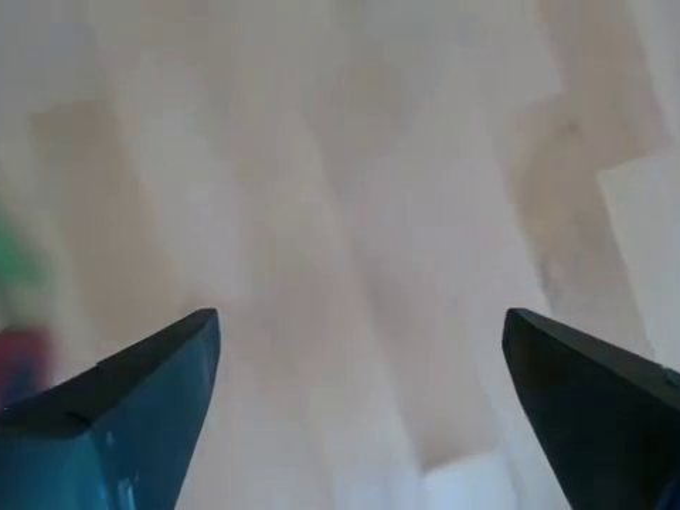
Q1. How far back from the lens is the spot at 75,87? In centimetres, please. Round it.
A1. The camera is 24 cm from the spot at 75,87.

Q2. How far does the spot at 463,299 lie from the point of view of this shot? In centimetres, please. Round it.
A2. Roughly 25 cm.

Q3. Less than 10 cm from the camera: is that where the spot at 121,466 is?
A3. Yep.

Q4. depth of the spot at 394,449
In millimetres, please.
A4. Around 248 mm.

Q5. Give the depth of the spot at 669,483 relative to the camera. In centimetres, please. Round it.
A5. About 7 cm from the camera.

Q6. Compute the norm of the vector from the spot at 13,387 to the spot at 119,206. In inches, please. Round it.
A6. Around 4 in, point to point.

